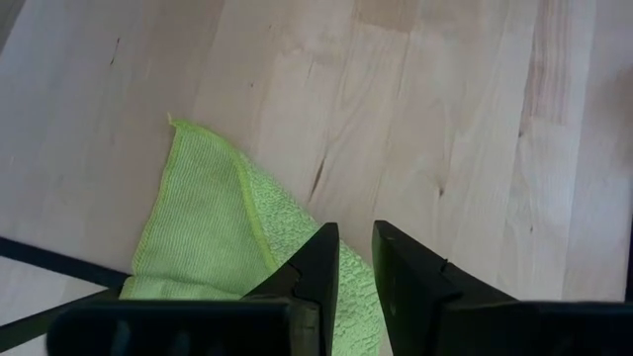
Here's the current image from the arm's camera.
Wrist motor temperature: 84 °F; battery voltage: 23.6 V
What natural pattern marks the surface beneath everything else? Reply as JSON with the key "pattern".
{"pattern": "wood grain"}
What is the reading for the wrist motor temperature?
84 °F
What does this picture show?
A black robot gripper is positioned over a light green cloth with a folded-over edge, lying on a pale wooden surface.
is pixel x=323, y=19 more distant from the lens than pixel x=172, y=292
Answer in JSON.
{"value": true}
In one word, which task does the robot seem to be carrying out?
Folding
